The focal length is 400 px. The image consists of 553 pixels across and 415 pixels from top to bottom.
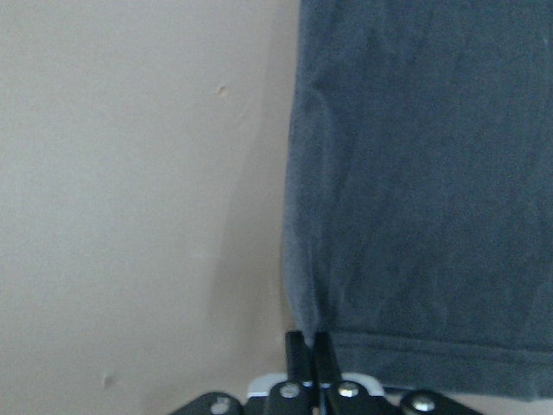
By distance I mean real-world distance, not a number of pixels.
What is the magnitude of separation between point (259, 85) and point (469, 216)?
11.3cm

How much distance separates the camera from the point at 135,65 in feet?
0.556

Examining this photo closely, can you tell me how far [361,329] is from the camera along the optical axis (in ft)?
0.567

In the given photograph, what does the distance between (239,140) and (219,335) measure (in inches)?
3.29

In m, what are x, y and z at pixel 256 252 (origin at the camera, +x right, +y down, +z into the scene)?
(-0.009, 0.018, 0.173)

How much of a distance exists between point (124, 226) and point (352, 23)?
0.133m

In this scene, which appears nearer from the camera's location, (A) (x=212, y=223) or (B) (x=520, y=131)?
(A) (x=212, y=223)

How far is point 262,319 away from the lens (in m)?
0.172

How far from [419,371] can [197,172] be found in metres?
0.128

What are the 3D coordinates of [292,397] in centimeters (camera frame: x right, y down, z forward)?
(0.4, 4.9, 10.6)

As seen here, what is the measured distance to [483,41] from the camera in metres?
0.195

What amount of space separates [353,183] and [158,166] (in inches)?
3.32

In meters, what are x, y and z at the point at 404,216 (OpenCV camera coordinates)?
(0.057, 0.003, 0.180)

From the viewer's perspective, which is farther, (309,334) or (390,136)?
(390,136)

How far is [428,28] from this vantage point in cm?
19.1

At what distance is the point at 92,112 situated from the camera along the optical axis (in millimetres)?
166

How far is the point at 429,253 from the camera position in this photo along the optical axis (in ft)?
0.592

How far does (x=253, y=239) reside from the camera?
0.173 metres

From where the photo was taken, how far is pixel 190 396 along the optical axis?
0.543ft

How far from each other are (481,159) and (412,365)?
0.327 ft

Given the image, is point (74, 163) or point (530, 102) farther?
point (530, 102)
